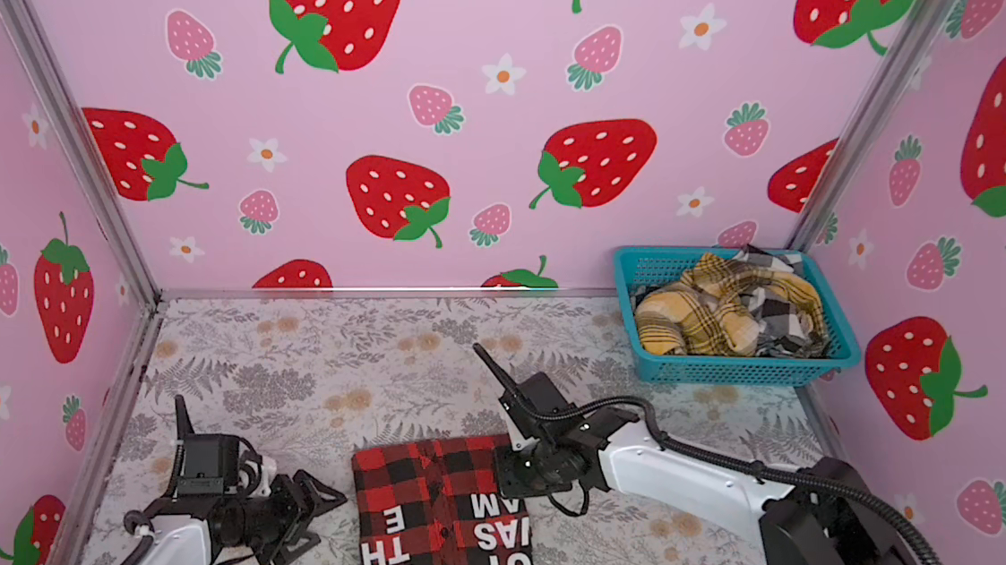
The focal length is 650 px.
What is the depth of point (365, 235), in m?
1.175
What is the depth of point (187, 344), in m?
1.156
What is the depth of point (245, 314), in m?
1.206
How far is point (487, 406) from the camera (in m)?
1.076
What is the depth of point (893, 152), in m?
0.952
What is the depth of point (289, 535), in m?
0.784
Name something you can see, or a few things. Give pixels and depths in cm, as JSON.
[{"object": "yellow plaid shirt", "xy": [717, 309], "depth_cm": 107.6}, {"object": "teal plastic basket", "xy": [638, 266], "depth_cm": 118.0}]
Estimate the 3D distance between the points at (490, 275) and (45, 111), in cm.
76.0
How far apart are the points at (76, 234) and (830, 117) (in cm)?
117.7
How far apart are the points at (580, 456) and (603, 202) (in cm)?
61.1
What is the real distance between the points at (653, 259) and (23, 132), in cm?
101.5
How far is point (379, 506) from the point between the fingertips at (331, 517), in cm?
7.8
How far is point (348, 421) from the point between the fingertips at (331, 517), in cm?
21.7
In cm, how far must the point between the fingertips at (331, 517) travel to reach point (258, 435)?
23.7
